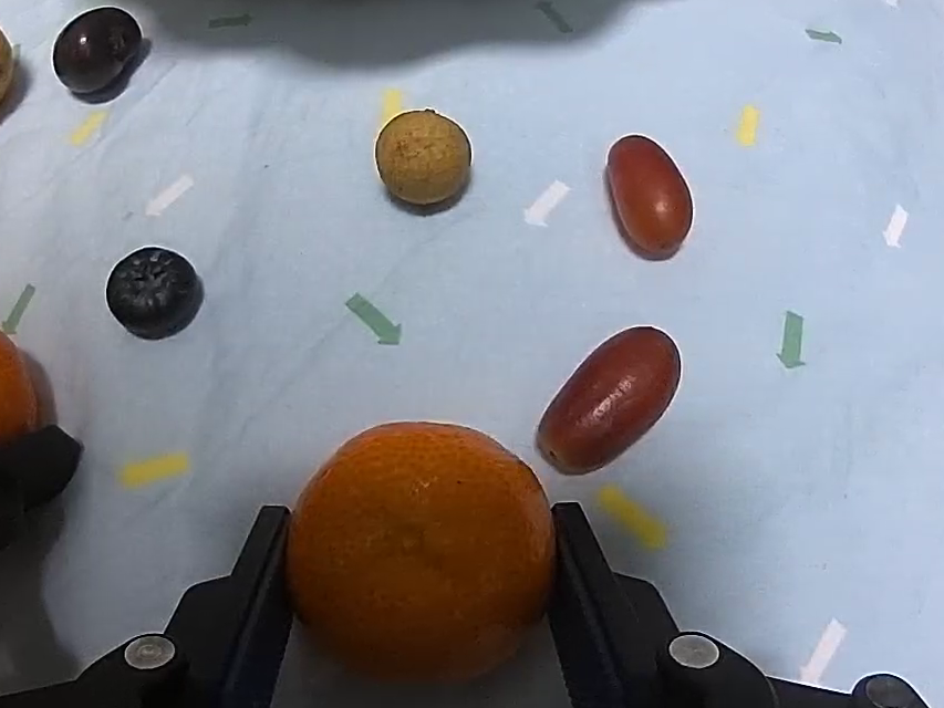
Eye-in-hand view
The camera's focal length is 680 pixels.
How far is the smaller longan at x=423, y=148 from where the picture was taken in mm?
The smaller longan at x=423, y=148 appears at a camera distance of 145mm.
Width across the smaller longan at x=423, y=148, please. Report lengths in mm.
The true width of the smaller longan at x=423, y=148 is 21mm.
